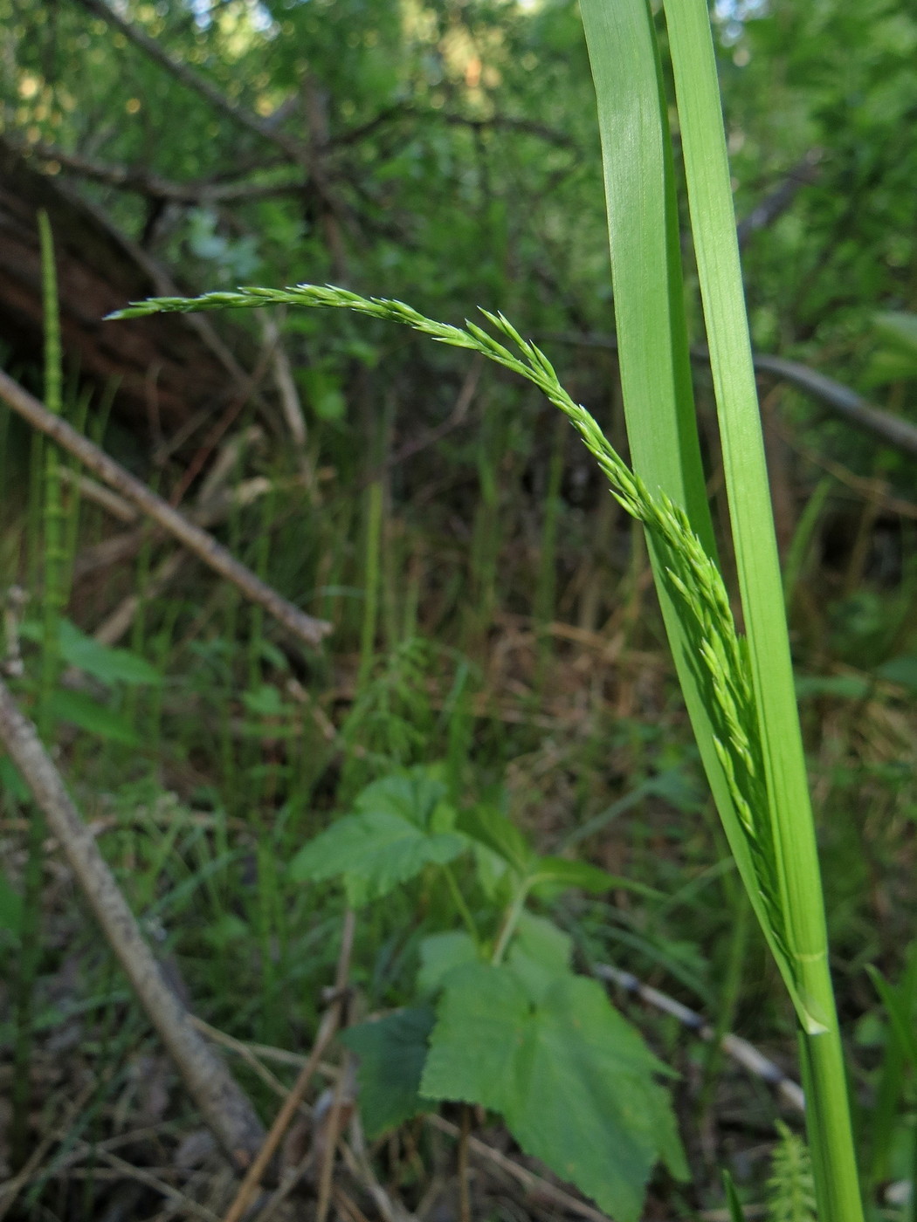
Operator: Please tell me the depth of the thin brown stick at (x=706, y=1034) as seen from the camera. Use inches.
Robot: In camera coordinates, the thin brown stick at (x=706, y=1034) has a depth of 30 inches.
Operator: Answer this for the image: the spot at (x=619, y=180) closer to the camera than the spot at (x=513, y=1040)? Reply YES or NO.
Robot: YES
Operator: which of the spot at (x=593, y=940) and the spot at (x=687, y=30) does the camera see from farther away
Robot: Of the spot at (x=593, y=940) and the spot at (x=687, y=30), the one sitting further away is the spot at (x=593, y=940).
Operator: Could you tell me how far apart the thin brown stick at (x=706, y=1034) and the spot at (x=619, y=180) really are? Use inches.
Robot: The distance from the thin brown stick at (x=706, y=1034) to the spot at (x=619, y=180) is 23 inches.
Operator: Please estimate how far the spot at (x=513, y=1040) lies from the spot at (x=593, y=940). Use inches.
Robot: A string stretched from the spot at (x=513, y=1040) to the spot at (x=593, y=940) would measure 14 inches.
